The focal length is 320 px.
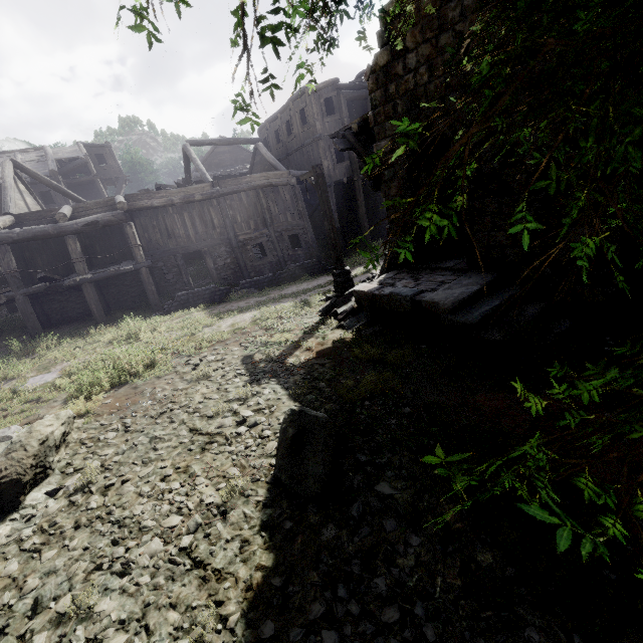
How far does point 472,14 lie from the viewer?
678 centimetres

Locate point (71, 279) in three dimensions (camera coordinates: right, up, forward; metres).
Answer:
(-10.24, 1.71, 13.19)

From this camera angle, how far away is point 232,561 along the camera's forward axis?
356cm

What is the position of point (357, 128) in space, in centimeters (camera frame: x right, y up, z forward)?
(117, 633, 1052)

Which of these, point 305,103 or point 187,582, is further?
point 305,103

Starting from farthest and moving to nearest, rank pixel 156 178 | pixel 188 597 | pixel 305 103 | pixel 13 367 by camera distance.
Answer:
pixel 156 178 → pixel 305 103 → pixel 13 367 → pixel 188 597

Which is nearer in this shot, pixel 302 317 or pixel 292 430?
pixel 292 430

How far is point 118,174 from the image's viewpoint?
100 ft

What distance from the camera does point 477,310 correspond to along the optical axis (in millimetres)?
7230

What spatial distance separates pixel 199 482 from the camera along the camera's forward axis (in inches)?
182

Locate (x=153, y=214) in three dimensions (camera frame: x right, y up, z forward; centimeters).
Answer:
(-873, 555, 1667)

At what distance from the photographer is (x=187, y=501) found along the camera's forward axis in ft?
14.2

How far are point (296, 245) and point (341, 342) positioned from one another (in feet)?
50.5

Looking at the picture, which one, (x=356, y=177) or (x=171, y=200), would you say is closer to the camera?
(x=171, y=200)

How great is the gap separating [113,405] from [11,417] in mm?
2253

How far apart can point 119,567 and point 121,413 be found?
369cm

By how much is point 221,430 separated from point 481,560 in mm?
4189

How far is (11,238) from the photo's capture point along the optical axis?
12.7m

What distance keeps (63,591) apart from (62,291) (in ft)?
52.3

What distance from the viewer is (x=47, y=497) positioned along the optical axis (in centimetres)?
471

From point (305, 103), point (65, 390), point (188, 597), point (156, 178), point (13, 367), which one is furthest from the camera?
point (156, 178)

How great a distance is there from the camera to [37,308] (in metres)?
15.0

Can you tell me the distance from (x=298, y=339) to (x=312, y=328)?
63 cm
